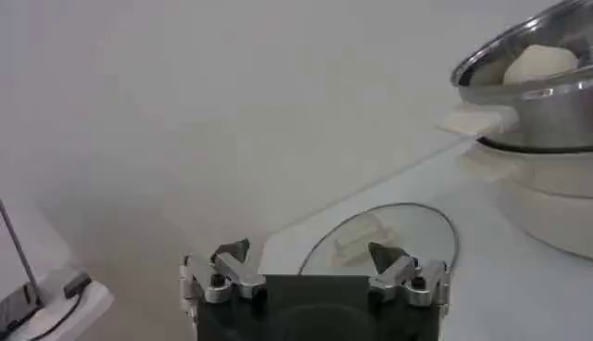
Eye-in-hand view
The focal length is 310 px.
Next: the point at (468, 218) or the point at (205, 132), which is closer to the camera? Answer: The point at (468, 218)
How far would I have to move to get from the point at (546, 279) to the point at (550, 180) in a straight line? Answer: About 4.7 in
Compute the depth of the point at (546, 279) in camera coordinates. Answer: About 13.2 in
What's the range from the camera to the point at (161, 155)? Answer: About 30.0 in
